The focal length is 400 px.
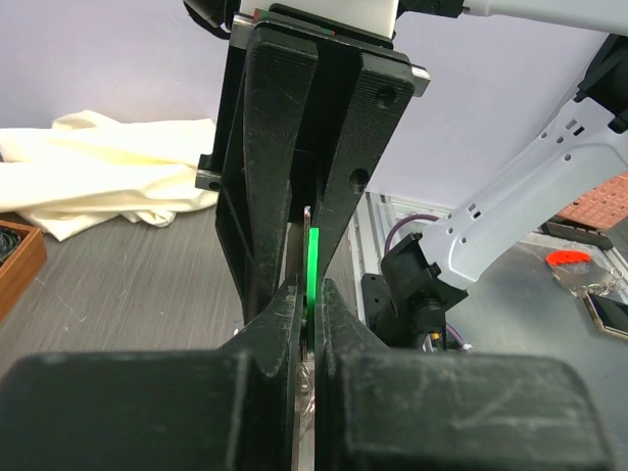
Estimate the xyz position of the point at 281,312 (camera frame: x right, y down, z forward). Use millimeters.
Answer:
(-9, 20, 105)

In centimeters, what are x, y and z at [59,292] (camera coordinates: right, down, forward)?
(-28.7, 6.4, 44.5)

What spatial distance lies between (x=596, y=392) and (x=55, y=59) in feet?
2.936

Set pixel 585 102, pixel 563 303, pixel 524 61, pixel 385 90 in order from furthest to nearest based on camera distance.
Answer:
1. pixel 563 303
2. pixel 524 61
3. pixel 585 102
4. pixel 385 90

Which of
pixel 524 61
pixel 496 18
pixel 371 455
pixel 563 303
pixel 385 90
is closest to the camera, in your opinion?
pixel 371 455

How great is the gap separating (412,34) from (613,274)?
1.924 ft

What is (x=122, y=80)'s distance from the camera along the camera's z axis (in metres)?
0.599

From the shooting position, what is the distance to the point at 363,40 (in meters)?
0.151

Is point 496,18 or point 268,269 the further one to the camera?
point 496,18

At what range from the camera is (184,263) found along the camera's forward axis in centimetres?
52.1

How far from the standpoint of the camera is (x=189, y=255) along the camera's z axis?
1.745ft

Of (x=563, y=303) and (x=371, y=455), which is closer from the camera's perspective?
(x=371, y=455)

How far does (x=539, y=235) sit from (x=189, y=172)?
0.673 m

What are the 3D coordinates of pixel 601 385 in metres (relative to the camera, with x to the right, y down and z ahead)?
(0.400, 0.209, 0.551)

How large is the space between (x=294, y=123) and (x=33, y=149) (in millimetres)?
501

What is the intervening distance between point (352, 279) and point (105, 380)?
1.813ft

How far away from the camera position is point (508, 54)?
59.0cm

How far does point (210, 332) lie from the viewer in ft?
1.503

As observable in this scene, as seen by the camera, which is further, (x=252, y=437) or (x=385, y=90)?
(x=385, y=90)

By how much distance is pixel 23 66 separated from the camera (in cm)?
58.3

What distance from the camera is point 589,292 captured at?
0.679m

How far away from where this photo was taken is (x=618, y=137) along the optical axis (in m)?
0.302

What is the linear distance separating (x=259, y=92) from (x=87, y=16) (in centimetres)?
55.8
